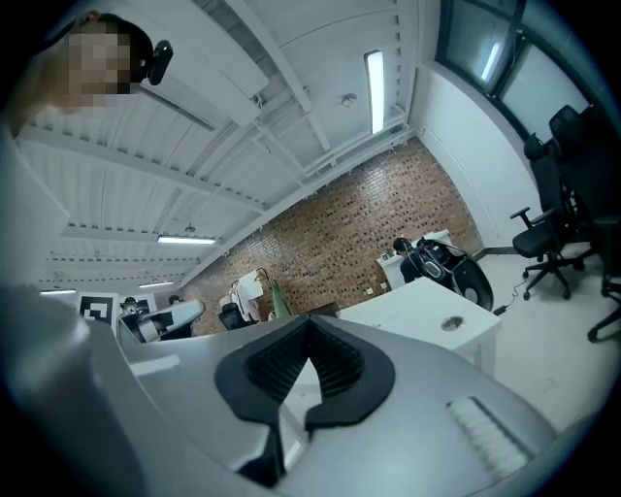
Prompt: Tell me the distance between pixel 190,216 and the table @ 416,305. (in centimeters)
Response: 328.6 cm

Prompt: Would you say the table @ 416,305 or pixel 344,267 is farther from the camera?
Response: pixel 344,267

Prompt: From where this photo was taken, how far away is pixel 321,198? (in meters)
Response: 2.571 m

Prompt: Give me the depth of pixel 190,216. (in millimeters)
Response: 2262 mm

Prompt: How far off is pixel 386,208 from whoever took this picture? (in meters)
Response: 2.160 m

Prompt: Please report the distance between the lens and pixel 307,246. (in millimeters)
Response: 2637 mm

